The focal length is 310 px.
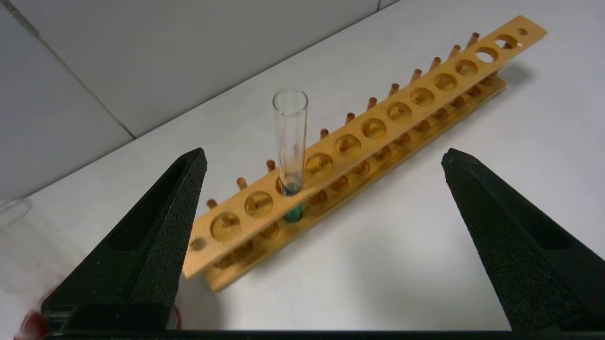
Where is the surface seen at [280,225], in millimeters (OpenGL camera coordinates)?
(-19, -57, -300)

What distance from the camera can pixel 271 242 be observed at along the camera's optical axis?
0.29 meters

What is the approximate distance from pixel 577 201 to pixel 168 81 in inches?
17.93

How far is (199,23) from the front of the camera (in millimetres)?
318

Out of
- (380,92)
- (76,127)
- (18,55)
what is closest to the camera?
(18,55)

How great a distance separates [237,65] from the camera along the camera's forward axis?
0.39 meters

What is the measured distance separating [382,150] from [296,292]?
0.17m

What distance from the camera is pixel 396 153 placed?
0.33 meters

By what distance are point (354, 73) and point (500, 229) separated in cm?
35.2

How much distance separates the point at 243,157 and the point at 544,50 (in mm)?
429

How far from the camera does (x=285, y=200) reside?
0.23 m

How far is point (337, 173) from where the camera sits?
244 mm

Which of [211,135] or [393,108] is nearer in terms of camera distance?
[393,108]

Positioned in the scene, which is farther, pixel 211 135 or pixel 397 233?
pixel 211 135

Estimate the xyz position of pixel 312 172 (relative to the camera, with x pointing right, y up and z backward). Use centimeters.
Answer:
(1.1, -0.4, -24.9)

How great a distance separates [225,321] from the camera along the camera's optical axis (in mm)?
275

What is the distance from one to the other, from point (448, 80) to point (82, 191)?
1.346ft

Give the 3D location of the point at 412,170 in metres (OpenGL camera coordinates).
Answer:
(0.125, -0.003, -0.336)

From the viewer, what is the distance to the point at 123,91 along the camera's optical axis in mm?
322

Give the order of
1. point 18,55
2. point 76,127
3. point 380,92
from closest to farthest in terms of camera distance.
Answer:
point 18,55 < point 76,127 < point 380,92

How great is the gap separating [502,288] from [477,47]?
0.956 feet

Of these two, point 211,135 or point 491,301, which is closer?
point 491,301

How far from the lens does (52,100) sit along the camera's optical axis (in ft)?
0.94
